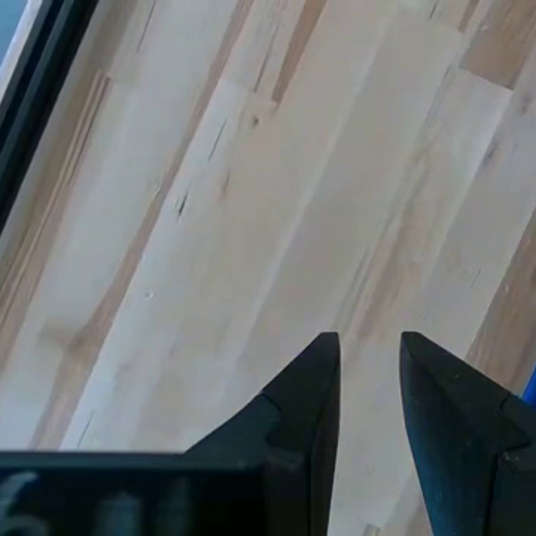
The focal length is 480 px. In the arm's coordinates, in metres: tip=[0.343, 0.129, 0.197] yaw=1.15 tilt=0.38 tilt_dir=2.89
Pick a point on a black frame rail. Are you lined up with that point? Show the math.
Black frame rail: at (8, 164)
Where the gripper would land: (370, 309)
Error right in the picture ≈ -0.240 m
Error up in the picture ≈ 0.098 m
Picture right, in the arm's axes = (cos(yaw), sin(yaw)) = (cos(1.15), sin(1.15)) = (0.408, 0.913)
Picture up, in the arm's axes = (-sin(yaw), cos(yaw)) = (-0.913, 0.408)
Move = error right × picture right + error up × picture up = -0.240 × (0.408, 0.913) + 0.098 × (-0.913, 0.408) = (-0.187, -0.179) m
Goal = tip + move = (0.343, 0.129) + (-0.187, -0.179) = (0.156, -0.050) m
Length of the move = √((-0.187)² + (-0.179)²) = 0.259 m
Lined up (within 0.02 m)? 0.259 ≥ 0.02, so no
